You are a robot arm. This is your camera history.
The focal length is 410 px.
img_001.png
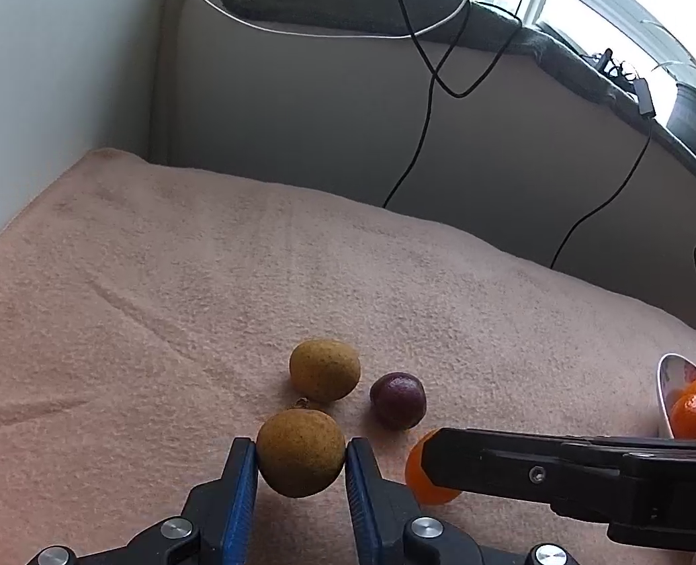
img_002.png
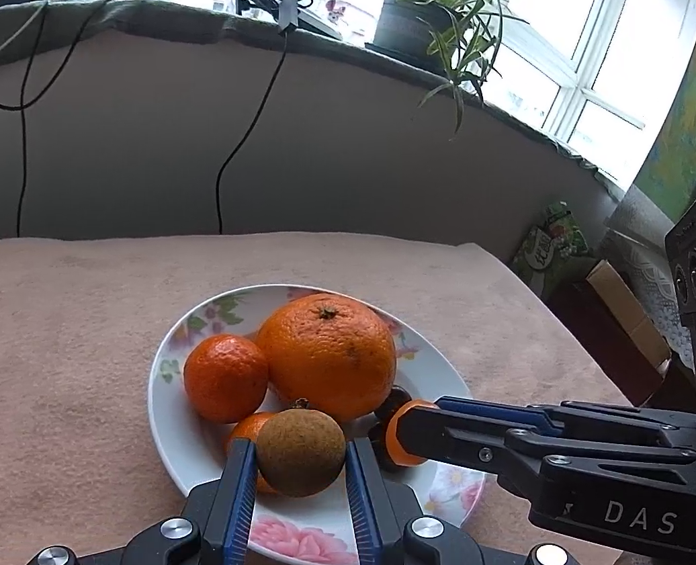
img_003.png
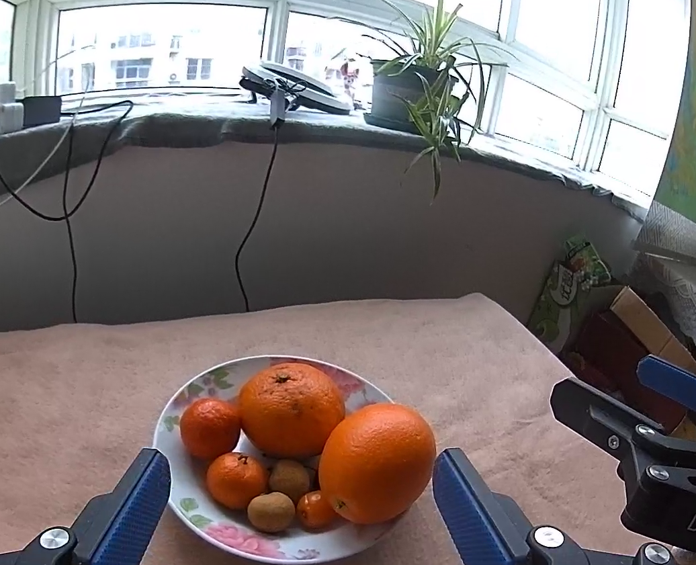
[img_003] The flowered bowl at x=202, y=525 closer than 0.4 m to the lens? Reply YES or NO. YES
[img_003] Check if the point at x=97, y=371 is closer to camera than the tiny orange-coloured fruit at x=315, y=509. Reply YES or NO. NO
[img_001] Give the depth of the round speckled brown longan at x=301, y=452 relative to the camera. 0.102 m
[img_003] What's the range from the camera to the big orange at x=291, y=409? 0.243 m
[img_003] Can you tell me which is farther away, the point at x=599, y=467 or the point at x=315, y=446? the point at x=599, y=467
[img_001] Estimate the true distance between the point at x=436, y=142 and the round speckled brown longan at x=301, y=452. 0.372 m
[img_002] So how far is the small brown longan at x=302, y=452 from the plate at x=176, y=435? 0.080 m
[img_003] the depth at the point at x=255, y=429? 0.242 m
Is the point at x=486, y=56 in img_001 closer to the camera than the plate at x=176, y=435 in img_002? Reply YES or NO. NO
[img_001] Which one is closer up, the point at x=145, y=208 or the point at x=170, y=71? the point at x=145, y=208
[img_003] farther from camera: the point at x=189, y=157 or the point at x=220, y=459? the point at x=189, y=157
